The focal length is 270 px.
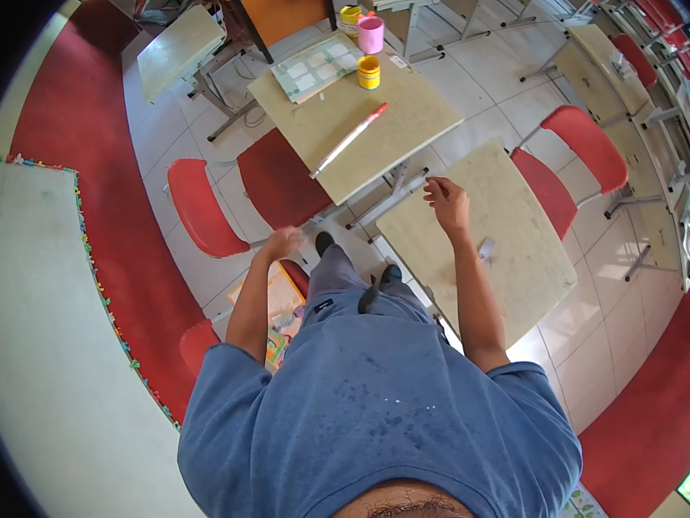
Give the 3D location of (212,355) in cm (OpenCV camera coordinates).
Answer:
(-19.1, 13.3, 32.5)

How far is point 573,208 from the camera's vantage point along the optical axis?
95.6 cm

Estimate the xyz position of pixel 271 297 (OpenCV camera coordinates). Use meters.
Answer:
(-0.321, 0.165, 1.123)

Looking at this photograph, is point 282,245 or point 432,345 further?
point 282,245

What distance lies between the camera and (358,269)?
5.117 ft

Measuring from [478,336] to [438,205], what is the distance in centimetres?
25.2

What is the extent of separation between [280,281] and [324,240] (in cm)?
46.0

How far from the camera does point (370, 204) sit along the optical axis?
4.802ft

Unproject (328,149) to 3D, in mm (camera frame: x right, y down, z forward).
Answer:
(-57, -332, 759)

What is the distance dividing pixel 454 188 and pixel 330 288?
1.224 feet

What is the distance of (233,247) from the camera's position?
93.2 centimetres

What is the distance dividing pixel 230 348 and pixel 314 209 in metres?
0.80

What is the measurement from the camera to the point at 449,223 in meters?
0.46

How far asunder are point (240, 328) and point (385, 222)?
1.694ft

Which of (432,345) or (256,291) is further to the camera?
(256,291)

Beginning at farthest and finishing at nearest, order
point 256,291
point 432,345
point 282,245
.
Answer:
1. point 282,245
2. point 256,291
3. point 432,345

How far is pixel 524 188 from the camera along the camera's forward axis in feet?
2.34

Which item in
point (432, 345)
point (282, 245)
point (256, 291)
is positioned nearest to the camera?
point (432, 345)

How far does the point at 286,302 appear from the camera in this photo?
44.16 inches

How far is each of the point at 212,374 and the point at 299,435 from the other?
15.9cm

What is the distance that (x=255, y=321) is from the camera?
0.47 metres

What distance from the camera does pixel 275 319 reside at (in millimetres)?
1118
